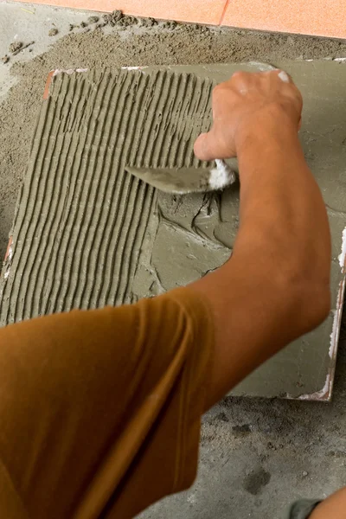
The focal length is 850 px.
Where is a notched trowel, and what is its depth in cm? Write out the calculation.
Pixel: (187, 178)
Opposite edges: (126, 170), (235, 178)
Span in the image = sqrt((235 - 126)^2 + (178 - 170)^2) = 109 px
Real span ≈ 12.5 cm
Distance = focal length * real span / span in the image = 850 * 12.5 / 109 = 97.5 cm
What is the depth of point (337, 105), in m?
0.98
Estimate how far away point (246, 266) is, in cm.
70.2
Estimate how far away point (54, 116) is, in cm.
105.9
